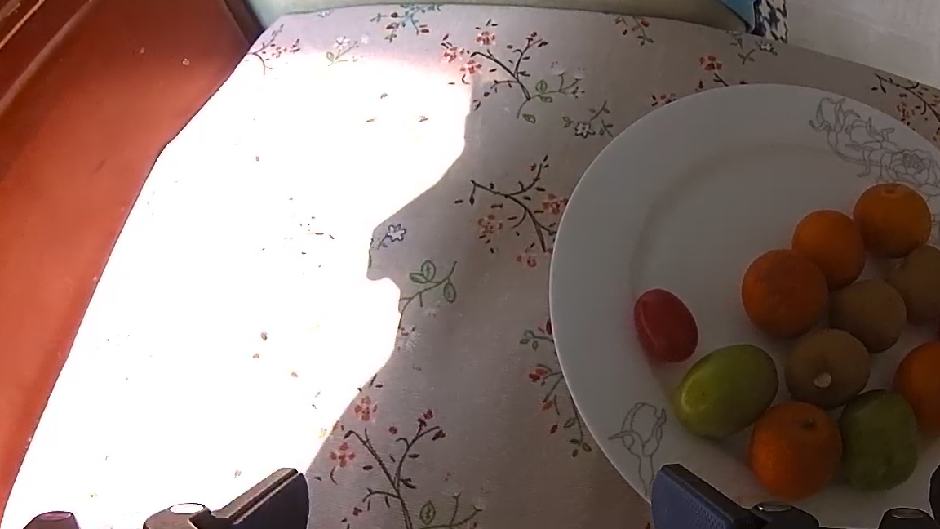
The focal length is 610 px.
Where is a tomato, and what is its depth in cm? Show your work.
Pixel: (664, 322)
Edges: (653, 289), (677, 361)
Span in pixels = √((677 − 653)² + (361 − 289)²) = 76 px
Actual span ≈ 2.6 cm
Depth = focal length × actual span / span in pixels = 610 × 2.6 / 76 = 20.9 cm
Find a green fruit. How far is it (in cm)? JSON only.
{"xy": [732, 384], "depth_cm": 18.2}
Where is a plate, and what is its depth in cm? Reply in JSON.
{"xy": [709, 182], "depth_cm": 23.7}
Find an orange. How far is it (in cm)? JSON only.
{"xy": [795, 447], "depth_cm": 16.6}
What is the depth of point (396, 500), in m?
0.22
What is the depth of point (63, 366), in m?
0.28
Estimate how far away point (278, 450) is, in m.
0.23
